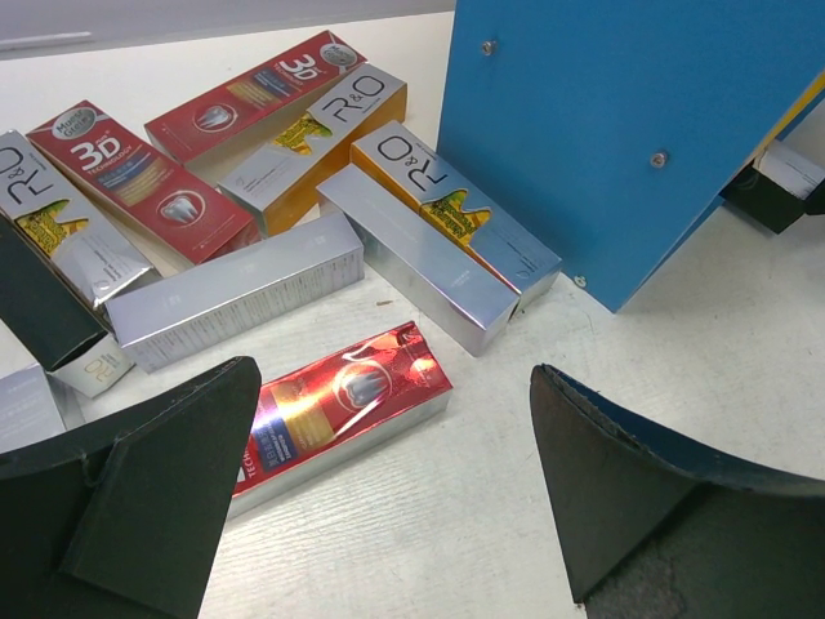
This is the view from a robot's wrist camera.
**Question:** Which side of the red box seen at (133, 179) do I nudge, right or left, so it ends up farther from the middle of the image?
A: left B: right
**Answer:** B

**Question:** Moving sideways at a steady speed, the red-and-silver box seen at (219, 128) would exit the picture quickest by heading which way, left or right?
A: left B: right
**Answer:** A

